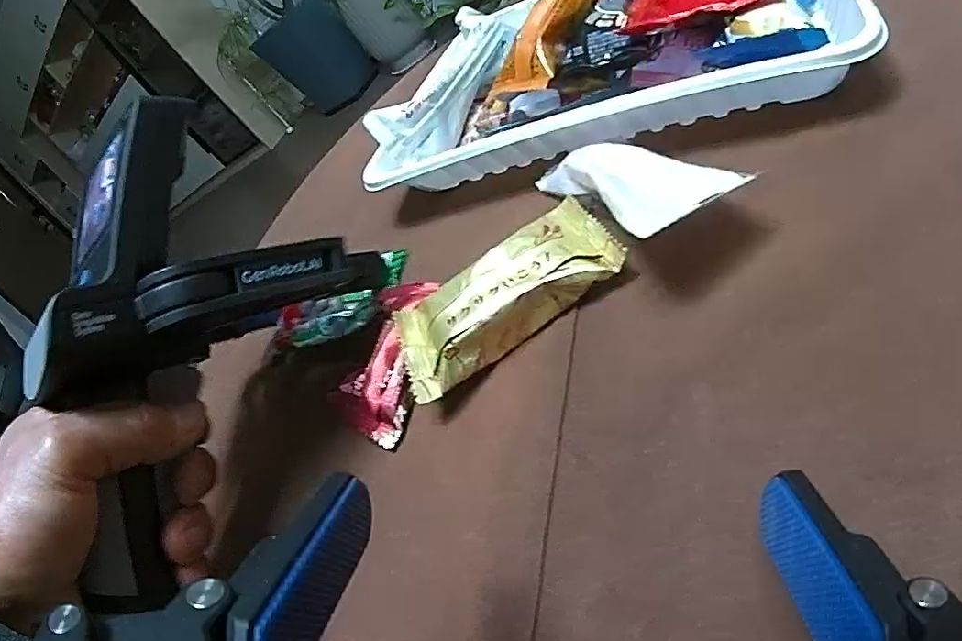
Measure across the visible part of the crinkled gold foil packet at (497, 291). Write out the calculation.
True size: about 3.4 cm
Edge pixels: (477, 261), (530, 338)
Size in the image = sqrt((530 - 477)^2 + (338 - 261)^2) = 93 px
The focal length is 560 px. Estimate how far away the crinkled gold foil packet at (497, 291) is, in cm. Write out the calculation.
Depth = focal length * true size / size in the image = 560 * 3.4 / 93 = 20.5 cm
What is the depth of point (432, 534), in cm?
18.5
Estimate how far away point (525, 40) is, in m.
0.255
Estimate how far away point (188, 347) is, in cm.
16.7
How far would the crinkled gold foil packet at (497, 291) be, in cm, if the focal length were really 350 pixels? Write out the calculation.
Depth = focal length * true size / size in the image = 350 * 3.4 / 93 = 12.8 cm
